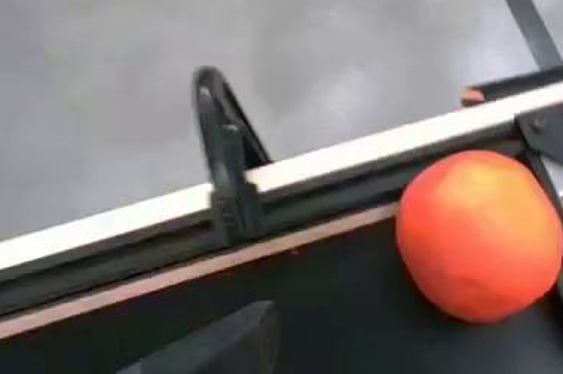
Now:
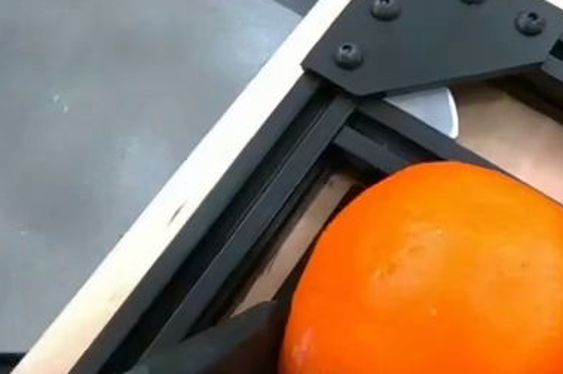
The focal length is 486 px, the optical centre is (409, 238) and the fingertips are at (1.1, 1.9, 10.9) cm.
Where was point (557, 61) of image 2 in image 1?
out of view
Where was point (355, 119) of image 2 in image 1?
[520, 156]
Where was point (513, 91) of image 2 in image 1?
out of view
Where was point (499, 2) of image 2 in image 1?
out of view
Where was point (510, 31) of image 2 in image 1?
out of view
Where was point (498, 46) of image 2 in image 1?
out of view
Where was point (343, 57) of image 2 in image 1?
[536, 125]
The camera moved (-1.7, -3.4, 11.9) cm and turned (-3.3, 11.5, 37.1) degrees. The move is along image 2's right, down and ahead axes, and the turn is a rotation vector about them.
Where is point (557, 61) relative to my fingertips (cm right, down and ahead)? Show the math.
In image 1: out of view, so can't triangulate
Depth ≈ 15.5 cm
Right of the camera = (x - centre x) · depth / focal length = (557 - 409) · 15.5 / 486 = 4.7 cm
Down from the camera = (y - centre y) · depth / focal length = (61 - 238) · 15.5 / 486 = -5.6 cm
Offset = (right, down, depth) - fingertips = (4.7, -5.6, 15.5) - (1.1, 1.9, 10.9) = (3.6, -7.5, 4.6) cm
Between the fingers? no
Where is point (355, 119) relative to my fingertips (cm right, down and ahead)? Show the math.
In image 1: (520, 156)
Lens distortion: small
Corrected for the turn = (520, 156) rotated by (3.3, -11.5, -37.1) degrees = (348, 110)
Shift in y = 110 - 119 = -9 px, too small to triangulate
Depth ≈ 15.5 cm
Right of the camera = (x - centre x) · depth / focal length = (355 - 409) · 15.5 / 486 = -1.7 cm
Down from the camera = (y - centre y) · depth / focal length = (119 - 238) · 15.5 / 486 = -3.8 cm
Offset = (right, down, depth) - fingertips = (-1.7, -3.8, 15.5) - (1.1, 1.9, 10.9) = (-2.8, -5.7, 4.6) cm
Between the fingers? no
